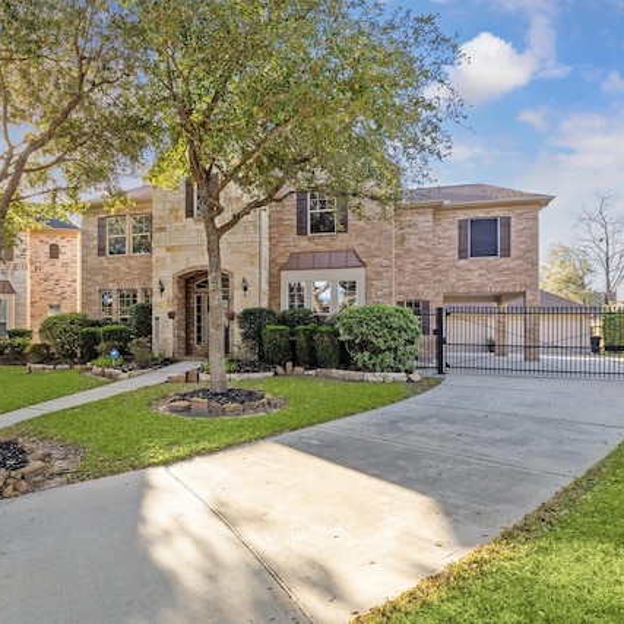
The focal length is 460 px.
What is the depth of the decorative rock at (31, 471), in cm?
496.1
